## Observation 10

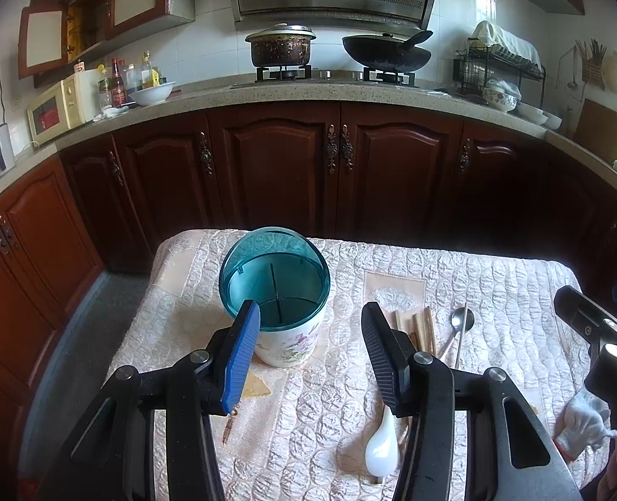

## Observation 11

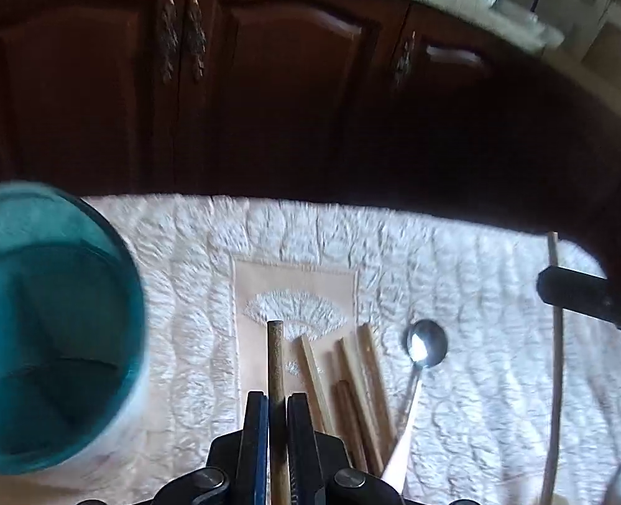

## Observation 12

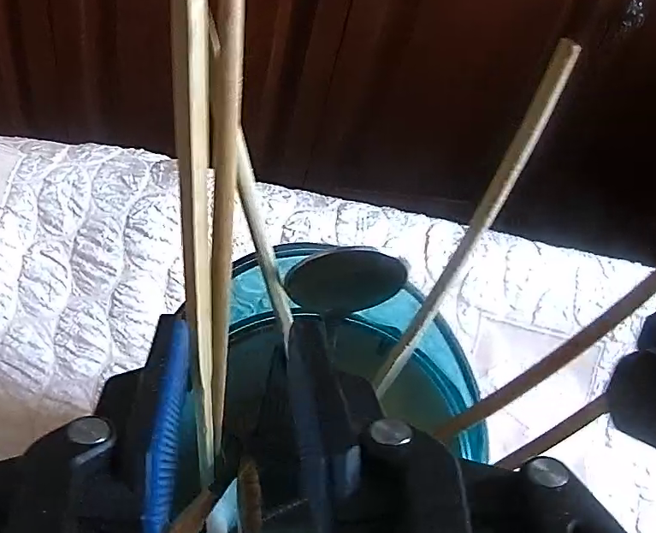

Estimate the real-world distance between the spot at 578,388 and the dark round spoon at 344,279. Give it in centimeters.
roughly 24.3 centimetres
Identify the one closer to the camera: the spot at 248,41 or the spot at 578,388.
the spot at 578,388
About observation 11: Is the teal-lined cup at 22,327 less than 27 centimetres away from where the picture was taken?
yes
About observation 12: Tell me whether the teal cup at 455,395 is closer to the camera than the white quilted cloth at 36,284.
yes
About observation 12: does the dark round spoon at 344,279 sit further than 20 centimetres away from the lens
no
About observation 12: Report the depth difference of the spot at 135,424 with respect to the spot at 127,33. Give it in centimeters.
roughly -52.9 centimetres
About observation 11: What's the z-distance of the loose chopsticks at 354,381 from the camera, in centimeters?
roughly 26.7 centimetres
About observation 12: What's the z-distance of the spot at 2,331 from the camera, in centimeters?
roughly 24.1 centimetres
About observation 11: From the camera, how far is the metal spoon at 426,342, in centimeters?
roughly 31.1 centimetres
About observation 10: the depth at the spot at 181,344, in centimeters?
roughly 33.1 centimetres
